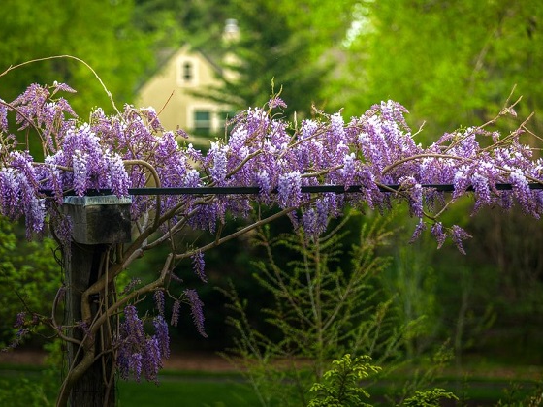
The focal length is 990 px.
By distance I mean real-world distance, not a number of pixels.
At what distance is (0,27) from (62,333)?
1412 cm

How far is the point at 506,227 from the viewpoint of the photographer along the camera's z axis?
18.7 meters

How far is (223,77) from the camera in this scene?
2194cm

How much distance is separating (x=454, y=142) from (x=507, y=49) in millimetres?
11710

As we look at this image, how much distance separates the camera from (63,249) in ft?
18.5

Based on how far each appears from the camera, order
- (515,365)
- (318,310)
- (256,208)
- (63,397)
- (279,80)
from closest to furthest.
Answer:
(63,397) < (318,310) < (256,208) < (515,365) < (279,80)

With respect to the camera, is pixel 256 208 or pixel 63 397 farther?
pixel 256 208

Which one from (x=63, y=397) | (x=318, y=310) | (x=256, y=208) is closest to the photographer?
(x=63, y=397)

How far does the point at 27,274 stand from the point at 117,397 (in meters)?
3.66

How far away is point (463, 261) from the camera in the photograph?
19444mm

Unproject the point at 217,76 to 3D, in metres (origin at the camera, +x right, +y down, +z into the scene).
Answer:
(-1.19, -2.81, 21.72)

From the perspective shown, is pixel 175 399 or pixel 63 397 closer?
pixel 63 397

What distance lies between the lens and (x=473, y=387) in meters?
13.4

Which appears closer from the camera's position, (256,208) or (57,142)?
(57,142)

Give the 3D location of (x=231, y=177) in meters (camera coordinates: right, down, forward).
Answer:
(-0.23, -0.14, 5.55)

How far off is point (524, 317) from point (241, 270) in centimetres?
578

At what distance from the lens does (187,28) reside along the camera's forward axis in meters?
50.8

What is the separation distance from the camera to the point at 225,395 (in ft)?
44.4

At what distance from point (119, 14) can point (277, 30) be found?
244 inches

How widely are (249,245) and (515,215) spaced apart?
5282mm

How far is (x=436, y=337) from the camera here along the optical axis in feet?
51.9

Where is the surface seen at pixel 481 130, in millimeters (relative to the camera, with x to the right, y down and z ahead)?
(1267, -442, 5962)

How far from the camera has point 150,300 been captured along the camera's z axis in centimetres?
1550
